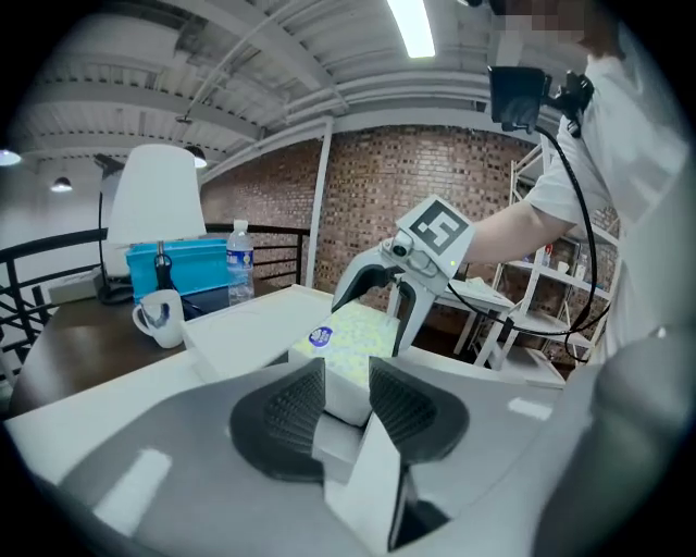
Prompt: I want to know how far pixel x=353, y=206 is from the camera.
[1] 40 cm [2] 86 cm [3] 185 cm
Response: 3

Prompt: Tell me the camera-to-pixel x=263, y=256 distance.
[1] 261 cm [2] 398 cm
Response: 1

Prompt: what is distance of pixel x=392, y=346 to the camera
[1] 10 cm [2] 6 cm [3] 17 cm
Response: 3

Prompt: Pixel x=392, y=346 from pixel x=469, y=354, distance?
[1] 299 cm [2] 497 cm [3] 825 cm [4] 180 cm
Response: 4

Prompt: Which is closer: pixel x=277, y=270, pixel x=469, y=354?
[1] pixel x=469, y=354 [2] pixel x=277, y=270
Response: 1

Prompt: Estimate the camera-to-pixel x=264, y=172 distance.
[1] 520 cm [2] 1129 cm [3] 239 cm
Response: 3

